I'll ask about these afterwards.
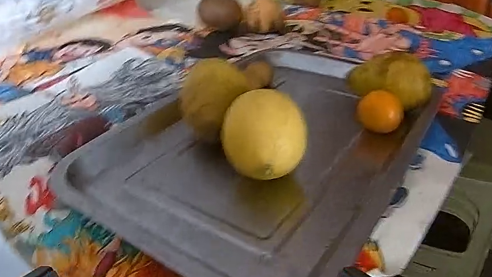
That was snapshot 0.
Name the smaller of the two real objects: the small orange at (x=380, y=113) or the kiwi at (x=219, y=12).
The small orange.
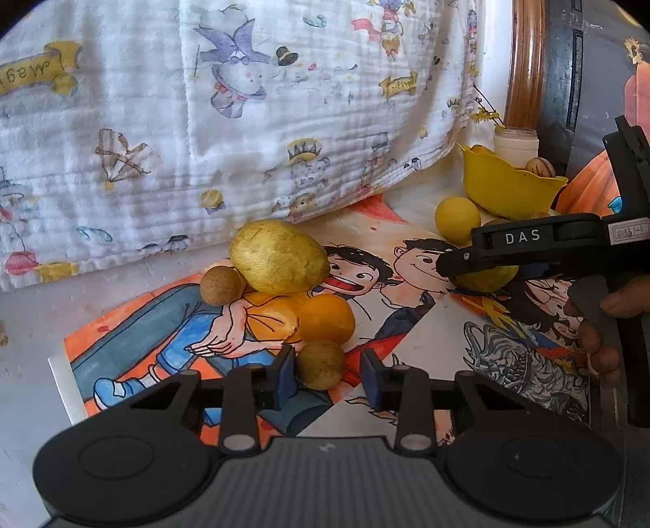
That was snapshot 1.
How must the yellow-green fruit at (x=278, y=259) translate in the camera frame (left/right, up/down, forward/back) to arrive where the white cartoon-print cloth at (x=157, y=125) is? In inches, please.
Left 2.3 inches, up 2.7 inches and back 2.7 inches.
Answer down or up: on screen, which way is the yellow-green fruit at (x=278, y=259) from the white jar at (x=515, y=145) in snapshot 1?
Down.
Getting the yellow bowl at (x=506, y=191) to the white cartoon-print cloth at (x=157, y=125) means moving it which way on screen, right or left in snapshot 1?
Left.
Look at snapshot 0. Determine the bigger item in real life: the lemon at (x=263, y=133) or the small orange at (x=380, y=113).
The lemon.
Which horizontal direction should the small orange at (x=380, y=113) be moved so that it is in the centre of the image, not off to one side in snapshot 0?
Left.
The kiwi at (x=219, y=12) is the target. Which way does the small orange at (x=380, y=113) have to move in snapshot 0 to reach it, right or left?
Left.
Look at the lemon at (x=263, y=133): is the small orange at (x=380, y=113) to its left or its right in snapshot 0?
Right.
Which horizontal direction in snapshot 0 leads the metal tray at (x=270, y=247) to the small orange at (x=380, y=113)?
Right.
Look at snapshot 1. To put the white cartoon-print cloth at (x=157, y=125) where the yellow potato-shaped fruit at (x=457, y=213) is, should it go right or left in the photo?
Right.
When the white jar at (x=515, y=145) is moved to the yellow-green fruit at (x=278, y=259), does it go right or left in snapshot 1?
Left.
